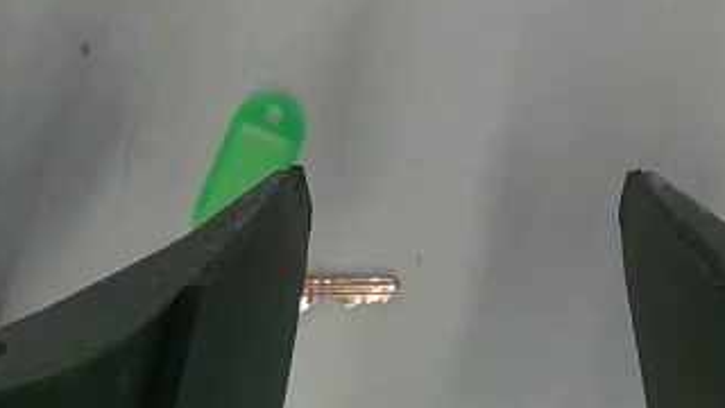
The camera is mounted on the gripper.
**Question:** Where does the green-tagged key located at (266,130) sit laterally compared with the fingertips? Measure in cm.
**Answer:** Looks like 5.8 cm to the left.

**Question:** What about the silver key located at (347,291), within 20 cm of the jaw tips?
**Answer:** yep

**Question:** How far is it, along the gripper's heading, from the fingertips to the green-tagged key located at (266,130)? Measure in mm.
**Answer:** Approx. 72 mm.

